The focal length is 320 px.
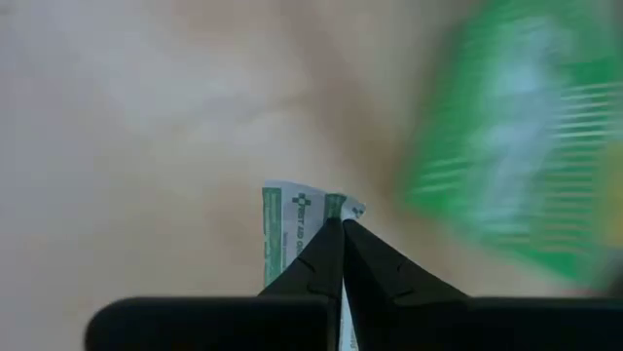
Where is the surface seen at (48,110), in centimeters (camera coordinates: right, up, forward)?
(-10.2, 2.6, 12.0)

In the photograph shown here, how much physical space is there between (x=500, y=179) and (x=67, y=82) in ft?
0.682

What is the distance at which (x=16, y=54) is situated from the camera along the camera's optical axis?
117 mm

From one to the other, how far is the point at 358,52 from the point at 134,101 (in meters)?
0.111

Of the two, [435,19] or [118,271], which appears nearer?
[118,271]

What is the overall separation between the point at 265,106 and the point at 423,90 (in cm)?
9.4

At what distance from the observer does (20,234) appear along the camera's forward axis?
117 millimetres

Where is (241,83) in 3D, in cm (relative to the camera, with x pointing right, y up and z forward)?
(-3.3, 4.3, 14.6)

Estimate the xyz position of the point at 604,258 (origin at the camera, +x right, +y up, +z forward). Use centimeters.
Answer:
(17.5, -4.9, 18.7)

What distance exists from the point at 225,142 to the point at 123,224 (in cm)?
5.4

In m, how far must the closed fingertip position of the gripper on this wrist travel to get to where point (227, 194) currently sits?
0.061

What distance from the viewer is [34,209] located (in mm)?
118

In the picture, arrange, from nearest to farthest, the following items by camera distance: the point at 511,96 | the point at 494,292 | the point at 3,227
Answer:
1. the point at 3,227
2. the point at 511,96
3. the point at 494,292

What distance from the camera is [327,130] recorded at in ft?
0.527

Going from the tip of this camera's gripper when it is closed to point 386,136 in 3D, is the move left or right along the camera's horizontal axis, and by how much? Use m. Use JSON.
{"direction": "right", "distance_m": 0.030}

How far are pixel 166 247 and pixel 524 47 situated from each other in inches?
8.06

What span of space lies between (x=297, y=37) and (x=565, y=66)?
0.147 m

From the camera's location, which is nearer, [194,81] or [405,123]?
[194,81]

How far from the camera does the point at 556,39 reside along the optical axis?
6.69 inches

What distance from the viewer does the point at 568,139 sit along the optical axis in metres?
0.175

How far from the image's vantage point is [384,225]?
0.559ft

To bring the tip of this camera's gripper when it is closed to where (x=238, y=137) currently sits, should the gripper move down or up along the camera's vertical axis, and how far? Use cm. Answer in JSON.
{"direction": "up", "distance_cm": 3.6}

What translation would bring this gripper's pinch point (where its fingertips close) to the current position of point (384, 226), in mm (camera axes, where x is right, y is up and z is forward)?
(28, -8, 61)

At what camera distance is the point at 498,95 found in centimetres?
16.9

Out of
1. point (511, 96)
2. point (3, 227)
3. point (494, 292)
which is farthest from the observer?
point (494, 292)

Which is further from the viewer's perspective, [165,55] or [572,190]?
[572,190]

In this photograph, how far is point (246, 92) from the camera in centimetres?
14.7
